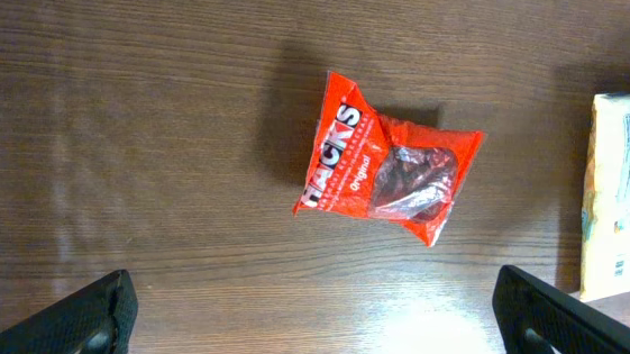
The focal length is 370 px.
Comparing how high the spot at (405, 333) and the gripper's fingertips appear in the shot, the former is lower.
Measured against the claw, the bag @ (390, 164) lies right.
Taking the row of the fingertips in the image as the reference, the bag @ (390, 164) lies above it.
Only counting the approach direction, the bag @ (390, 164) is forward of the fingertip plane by 20 centimeters.
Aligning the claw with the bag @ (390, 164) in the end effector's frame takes 6 centimeters right and 7 centimeters down.
